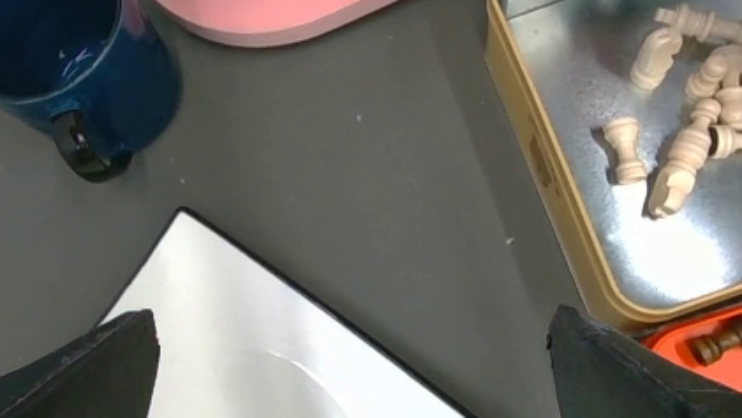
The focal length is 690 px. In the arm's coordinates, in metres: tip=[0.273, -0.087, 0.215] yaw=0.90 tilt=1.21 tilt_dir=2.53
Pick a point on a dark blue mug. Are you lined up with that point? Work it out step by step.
Dark blue mug: pixel (51, 39)
Spot straight below the gripper: (413, 406)
Offset right in the image ≈ -0.192 m
Offset up in the image ≈ 0.197 m
Image right, in the arm's axes = (cos(yaw), sin(yaw)) = (cos(0.90), sin(0.90)) = (0.622, 0.783)
Image up, in the arm's axes = (-sin(yaw), cos(yaw)) = (-0.783, 0.622)
Move = offset right × image right + offset up × image up = -0.192 × (0.622, 0.783) + 0.197 × (-0.783, 0.622) = (-0.274, -0.028) m
Goal = tip + move = (0.273, -0.087) + (-0.274, -0.028) = (-0.001, -0.115) m
Distance to move = √((-0.274)² + (-0.028)²) = 0.275 m
Lined up (within 0.02 m)? 0.275 ≥ 0.02, so no
